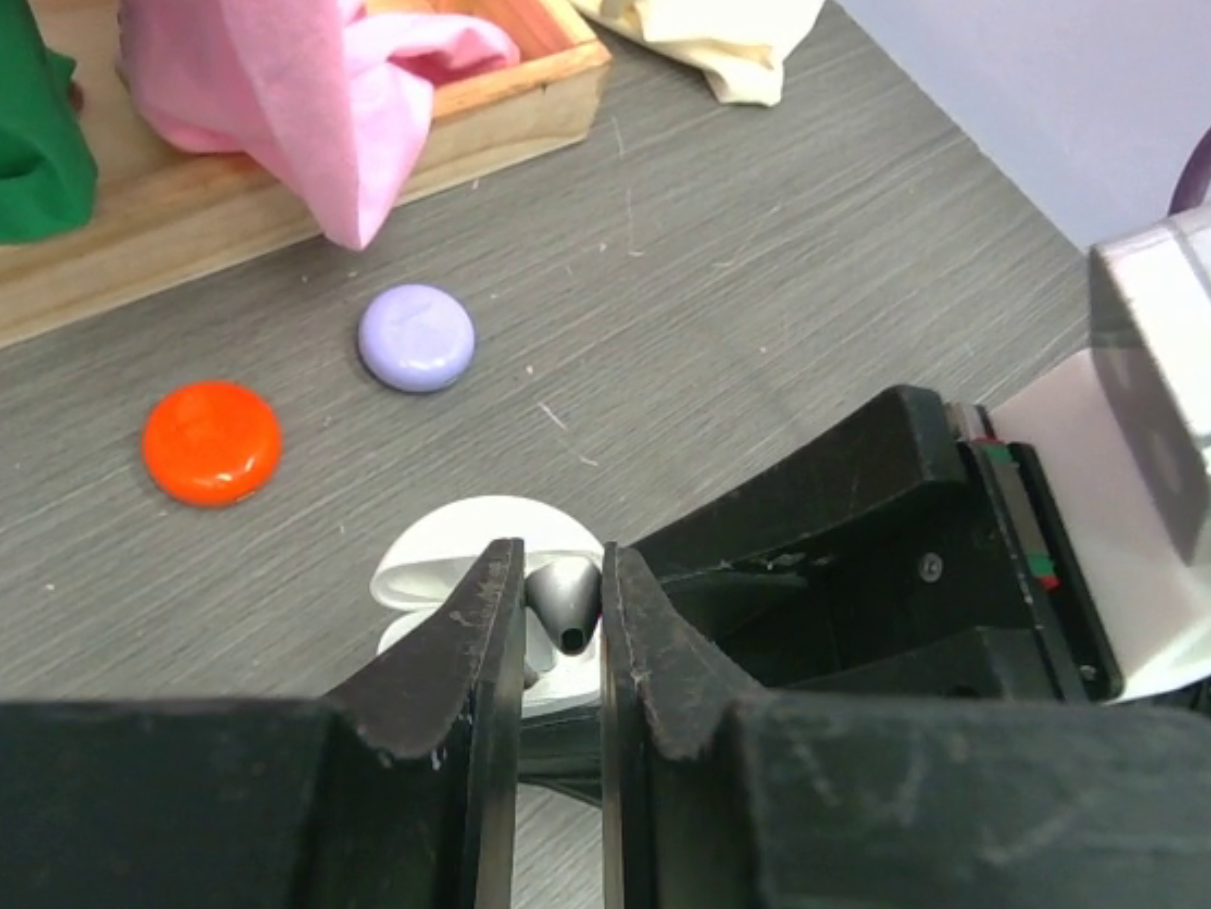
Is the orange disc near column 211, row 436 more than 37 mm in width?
yes
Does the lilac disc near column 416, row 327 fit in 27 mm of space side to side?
no
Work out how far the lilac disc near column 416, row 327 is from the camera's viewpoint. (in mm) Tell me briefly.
Estimated at 357 mm.
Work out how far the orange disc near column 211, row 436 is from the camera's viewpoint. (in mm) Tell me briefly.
Around 315 mm.
